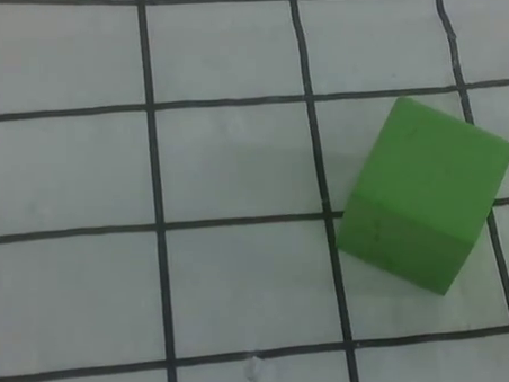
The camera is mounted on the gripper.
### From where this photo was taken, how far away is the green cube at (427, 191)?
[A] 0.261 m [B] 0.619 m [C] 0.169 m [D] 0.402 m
A

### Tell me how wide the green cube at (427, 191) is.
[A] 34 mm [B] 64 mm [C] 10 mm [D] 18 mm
A

